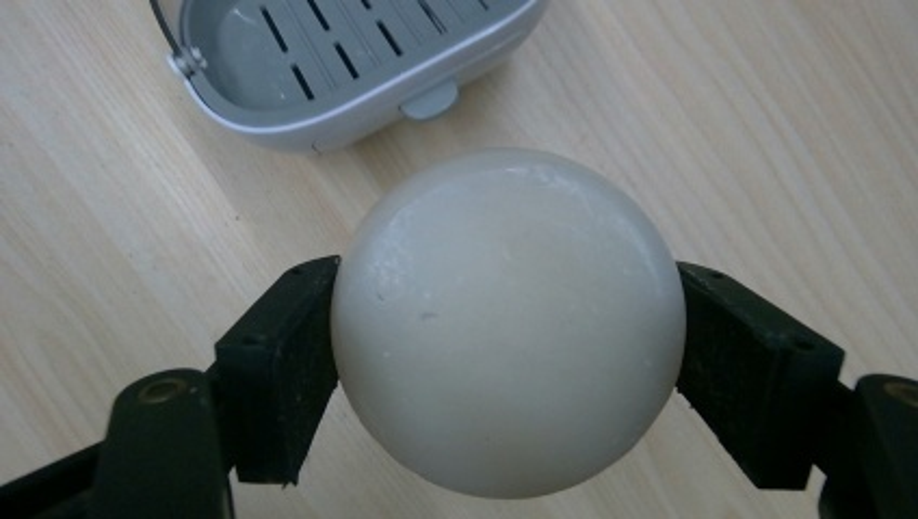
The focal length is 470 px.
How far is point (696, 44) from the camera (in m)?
0.210
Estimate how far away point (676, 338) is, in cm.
8.3
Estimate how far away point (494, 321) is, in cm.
7.8
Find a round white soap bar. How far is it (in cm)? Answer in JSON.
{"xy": [507, 308], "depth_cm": 7.8}
